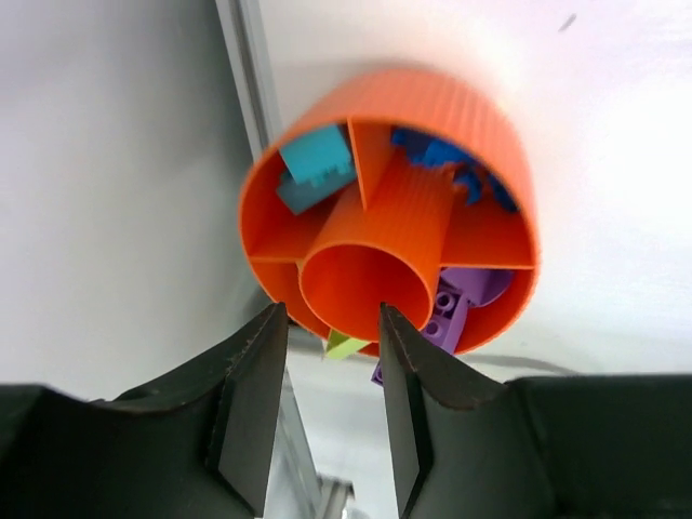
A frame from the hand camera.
direction to move the bowl at pixel (446, 121) to reach the teal brick at pixel (318, 157), left or right: left
The answer for where the lime green brick at pixel (348, 346) is vertically in the image relative to the bowl at pixel (446, 121) is down.
The way the lime green brick at pixel (348, 346) must go, vertically in the frame, to land at the teal brick at pixel (318, 157) is up.
